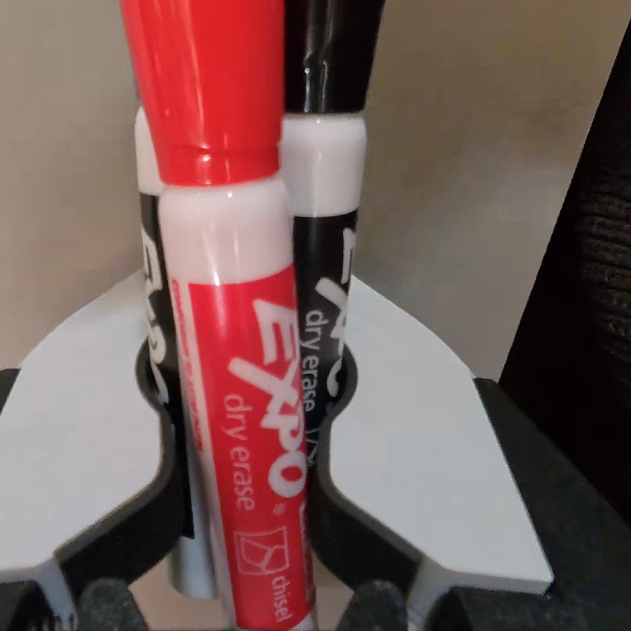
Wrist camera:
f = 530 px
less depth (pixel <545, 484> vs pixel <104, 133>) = pixel <545, 484>
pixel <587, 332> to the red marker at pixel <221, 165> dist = 16.3 cm
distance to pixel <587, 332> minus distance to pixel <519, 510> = 11.2 cm
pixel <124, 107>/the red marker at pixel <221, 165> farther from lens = pixel <124, 107>
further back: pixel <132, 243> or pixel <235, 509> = pixel <132, 243>
